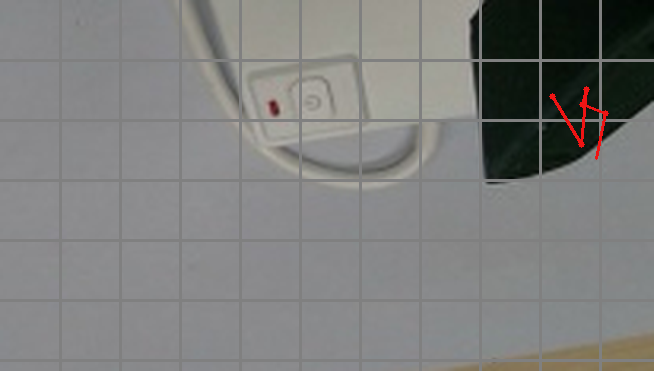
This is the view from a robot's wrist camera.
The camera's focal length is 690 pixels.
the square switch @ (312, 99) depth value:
239 millimetres.
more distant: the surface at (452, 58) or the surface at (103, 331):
The surface at (103, 331).
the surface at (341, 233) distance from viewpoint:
312 millimetres.
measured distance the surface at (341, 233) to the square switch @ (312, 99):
89 millimetres.
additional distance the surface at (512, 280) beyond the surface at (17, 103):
65 millimetres.
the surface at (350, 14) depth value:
223 millimetres.
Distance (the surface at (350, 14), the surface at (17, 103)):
142 millimetres.
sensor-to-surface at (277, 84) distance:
236 millimetres.
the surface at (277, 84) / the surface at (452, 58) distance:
59 millimetres.
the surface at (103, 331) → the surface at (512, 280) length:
204 millimetres.
